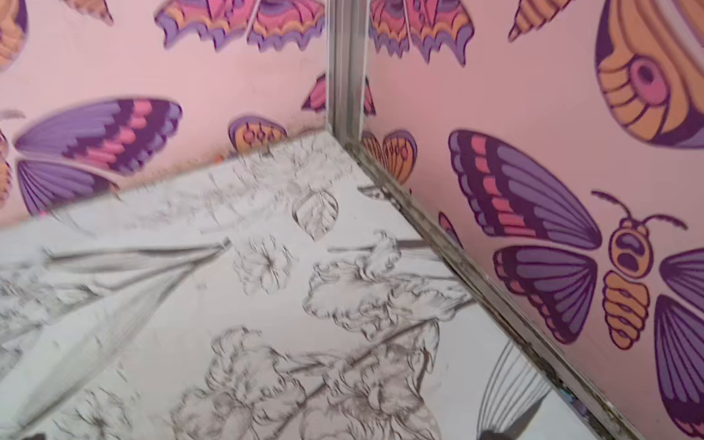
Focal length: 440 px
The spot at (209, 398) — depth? Approximately 29.9 cm.
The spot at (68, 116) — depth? Approximately 41.3 cm.
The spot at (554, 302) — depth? Approximately 38.8 cm.
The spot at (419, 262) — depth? Approximately 39.8 cm.
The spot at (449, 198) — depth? Approximately 46.6 cm.
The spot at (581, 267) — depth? Approximately 35.4 cm.
